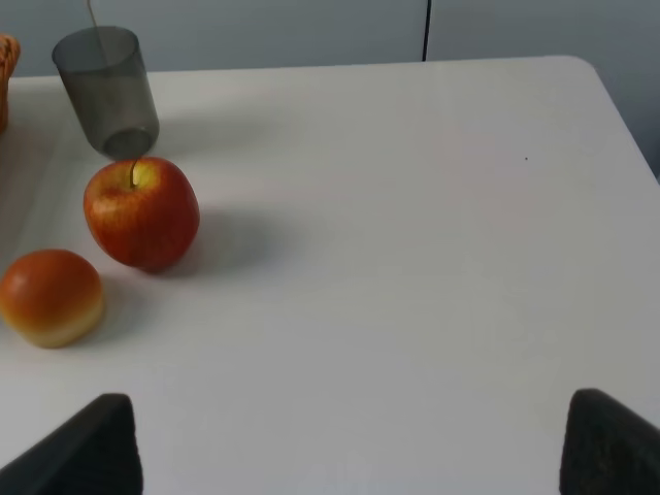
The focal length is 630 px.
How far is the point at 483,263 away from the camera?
47.5 centimetres

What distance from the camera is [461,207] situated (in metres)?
0.515

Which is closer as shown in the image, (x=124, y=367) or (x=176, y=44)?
(x=124, y=367)

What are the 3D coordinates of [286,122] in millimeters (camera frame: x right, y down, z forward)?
(-43, -119, 590)

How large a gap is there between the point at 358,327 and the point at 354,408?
0.062 m

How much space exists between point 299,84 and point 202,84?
9.7cm

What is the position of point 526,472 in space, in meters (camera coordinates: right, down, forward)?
(0.114, 0.131, 0.372)

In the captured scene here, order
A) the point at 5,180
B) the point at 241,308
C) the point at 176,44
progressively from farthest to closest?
the point at 176,44, the point at 5,180, the point at 241,308

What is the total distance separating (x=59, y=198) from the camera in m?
0.521

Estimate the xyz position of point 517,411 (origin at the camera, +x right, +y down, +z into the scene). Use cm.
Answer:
(11.6, 10.2, 39.7)

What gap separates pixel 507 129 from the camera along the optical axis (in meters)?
0.581

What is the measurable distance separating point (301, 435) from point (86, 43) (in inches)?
14.58

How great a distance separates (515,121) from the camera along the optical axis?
0.589m

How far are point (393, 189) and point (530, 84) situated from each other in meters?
0.208

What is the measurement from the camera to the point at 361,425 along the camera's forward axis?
1.283 ft

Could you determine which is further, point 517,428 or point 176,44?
point 176,44

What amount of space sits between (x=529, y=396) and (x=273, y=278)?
0.194 m

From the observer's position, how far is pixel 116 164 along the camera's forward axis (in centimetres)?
45.4

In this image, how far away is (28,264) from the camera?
0.400 m

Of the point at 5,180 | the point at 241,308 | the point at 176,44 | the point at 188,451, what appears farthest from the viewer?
the point at 176,44

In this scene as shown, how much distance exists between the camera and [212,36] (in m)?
0.740

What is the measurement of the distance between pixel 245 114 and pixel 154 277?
0.204 m
